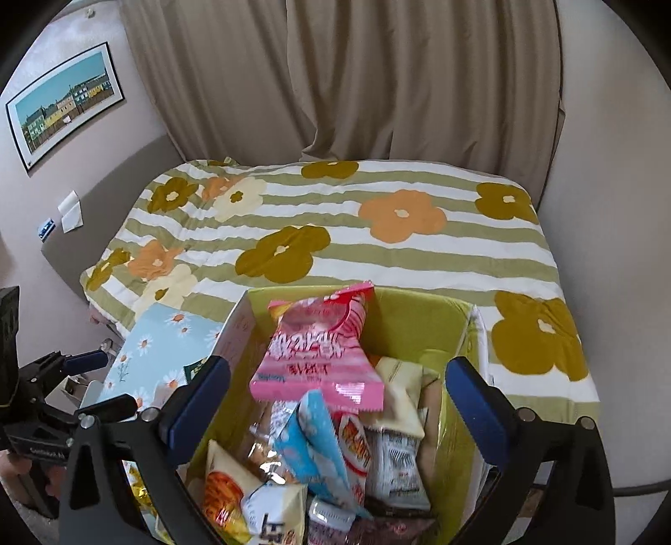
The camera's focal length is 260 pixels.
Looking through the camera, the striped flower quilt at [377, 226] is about eighty centimetres away.
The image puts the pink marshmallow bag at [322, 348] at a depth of nineteen centimetres.
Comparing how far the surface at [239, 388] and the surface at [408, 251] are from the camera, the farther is the surface at [408, 251].
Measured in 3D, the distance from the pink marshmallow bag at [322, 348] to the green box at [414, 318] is twelve centimetres.
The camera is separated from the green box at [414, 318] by twenty-six centimetres.
